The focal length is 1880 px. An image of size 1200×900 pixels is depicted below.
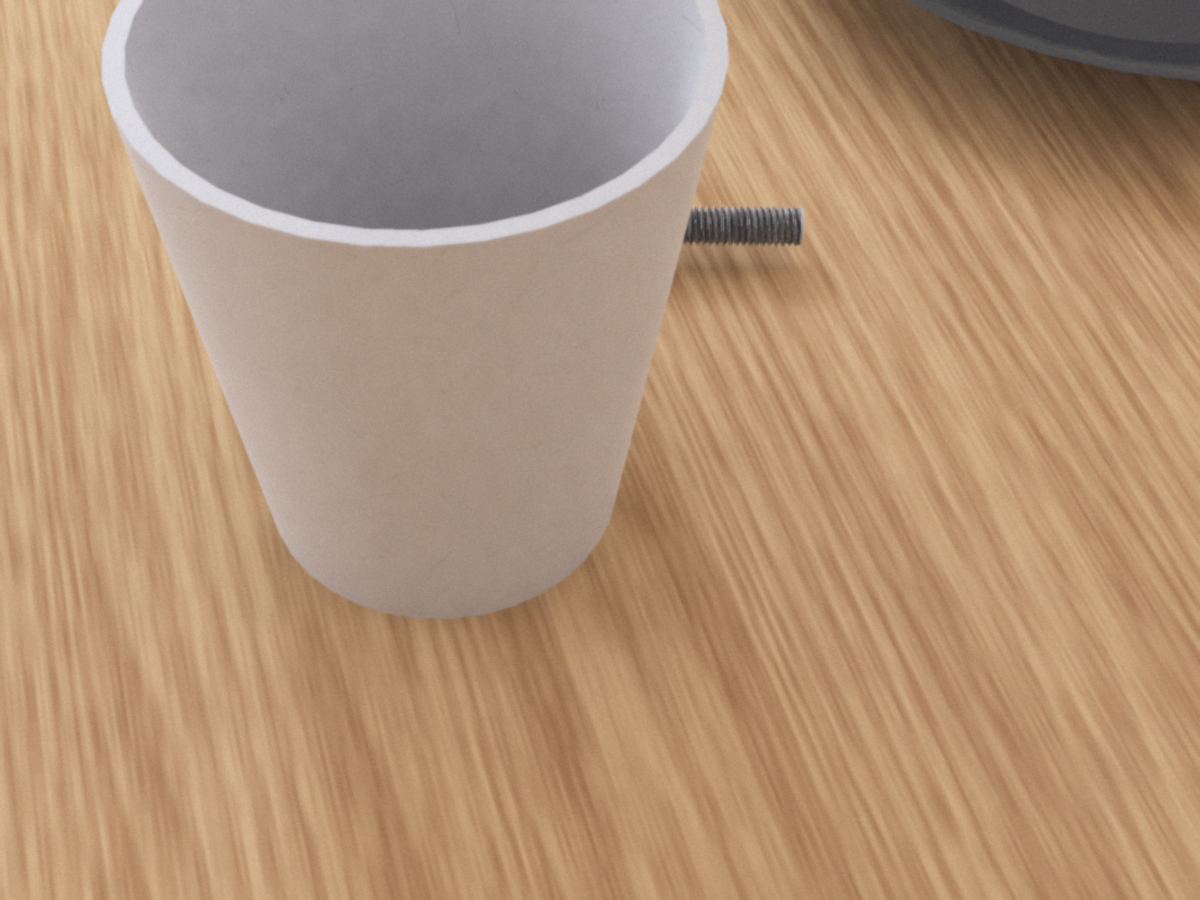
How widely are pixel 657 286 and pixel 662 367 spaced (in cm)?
8.1

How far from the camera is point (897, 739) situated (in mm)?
296

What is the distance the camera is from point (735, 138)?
1.296ft

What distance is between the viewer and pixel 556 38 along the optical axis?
298mm

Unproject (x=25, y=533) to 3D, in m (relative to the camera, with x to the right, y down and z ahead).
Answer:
(-0.098, 0.014, 0.320)

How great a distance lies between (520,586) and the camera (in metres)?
0.307

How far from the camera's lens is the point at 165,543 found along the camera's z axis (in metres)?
0.319

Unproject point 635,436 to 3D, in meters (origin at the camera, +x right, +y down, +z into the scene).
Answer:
(0.006, -0.002, 0.338)

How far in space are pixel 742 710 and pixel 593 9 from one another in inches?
4.43

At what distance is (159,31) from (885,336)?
0.495 feet

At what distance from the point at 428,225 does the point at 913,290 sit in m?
0.099

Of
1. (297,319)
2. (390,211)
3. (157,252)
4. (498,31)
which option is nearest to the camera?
(297,319)

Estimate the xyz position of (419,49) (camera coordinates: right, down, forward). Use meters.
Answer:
(-0.029, -0.065, 0.305)

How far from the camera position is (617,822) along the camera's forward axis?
285 mm

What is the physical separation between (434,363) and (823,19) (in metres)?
0.206

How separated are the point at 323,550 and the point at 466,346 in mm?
66

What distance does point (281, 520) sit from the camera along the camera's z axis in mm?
308

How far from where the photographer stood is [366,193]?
0.319m

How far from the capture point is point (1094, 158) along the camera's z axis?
0.393 meters

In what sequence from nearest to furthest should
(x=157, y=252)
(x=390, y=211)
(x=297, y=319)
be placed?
(x=297, y=319) < (x=390, y=211) < (x=157, y=252)

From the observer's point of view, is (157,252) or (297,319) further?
(157,252)

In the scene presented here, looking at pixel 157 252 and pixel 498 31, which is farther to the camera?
pixel 157 252

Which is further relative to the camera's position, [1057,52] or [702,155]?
[1057,52]
